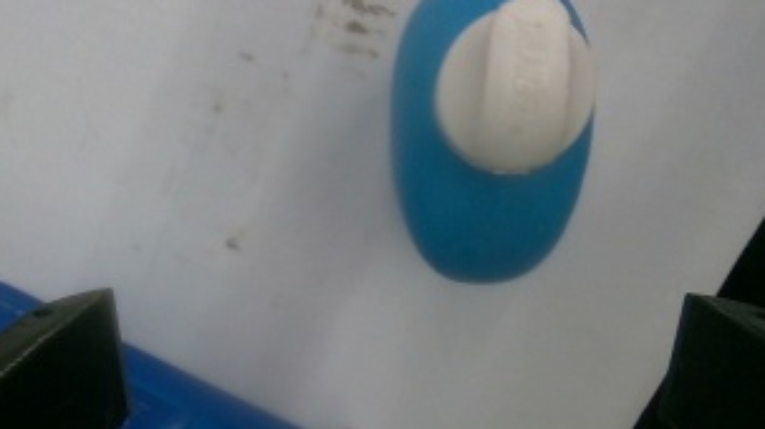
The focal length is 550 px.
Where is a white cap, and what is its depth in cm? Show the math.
Pixel: (513, 92)
Edge pixels: (474, 21), (556, 157)
Apparent span = √((556 − 474)² + (157 − 21)²) = 159 px
Physical span ≈ 3.3 cm
Distance from the camera = focal length × physical span / apparent span = 550 × 3.3 / 159 = 11.4 cm
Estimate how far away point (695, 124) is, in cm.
28.4
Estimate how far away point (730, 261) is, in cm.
29.6
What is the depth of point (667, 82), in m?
0.28
